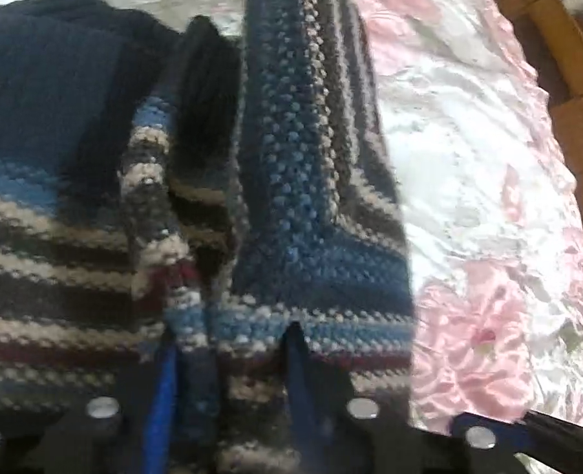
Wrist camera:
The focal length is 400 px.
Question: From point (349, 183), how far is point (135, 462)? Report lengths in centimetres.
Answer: Close to 10.4 cm.

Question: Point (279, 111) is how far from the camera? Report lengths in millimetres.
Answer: Depth: 120 mm.

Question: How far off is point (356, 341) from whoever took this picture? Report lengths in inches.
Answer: I'd say 5.4 in.

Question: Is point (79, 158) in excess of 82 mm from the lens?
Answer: Yes

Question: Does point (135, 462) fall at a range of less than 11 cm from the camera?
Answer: Yes

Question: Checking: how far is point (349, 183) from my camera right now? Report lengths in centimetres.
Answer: It's roughly 13.1 cm from the lens.

